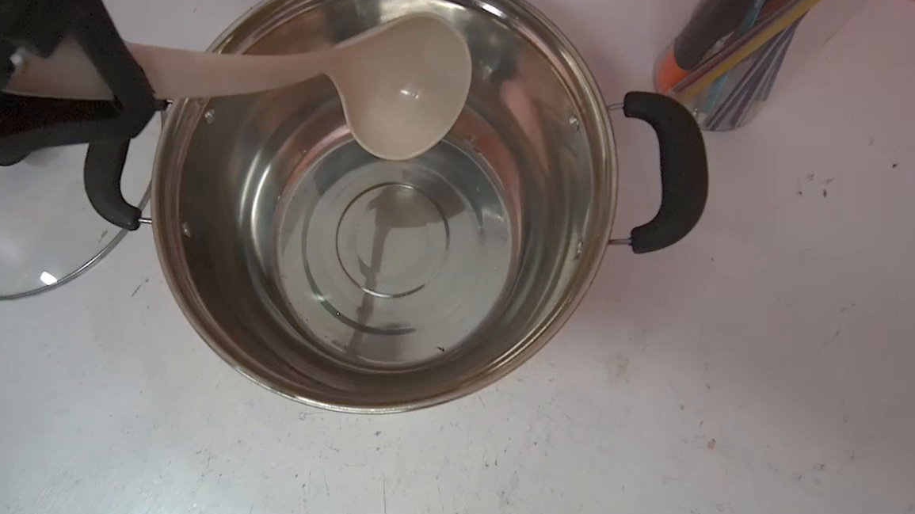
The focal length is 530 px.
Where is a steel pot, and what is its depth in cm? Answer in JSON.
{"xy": [372, 280], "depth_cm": 41.2}
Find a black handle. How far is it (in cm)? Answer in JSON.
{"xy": [684, 155], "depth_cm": 27.8}
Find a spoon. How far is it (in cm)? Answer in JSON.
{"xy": [398, 70], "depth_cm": 35.8}
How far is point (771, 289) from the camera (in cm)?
37.6
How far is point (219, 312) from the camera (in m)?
0.307
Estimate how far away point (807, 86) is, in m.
0.417
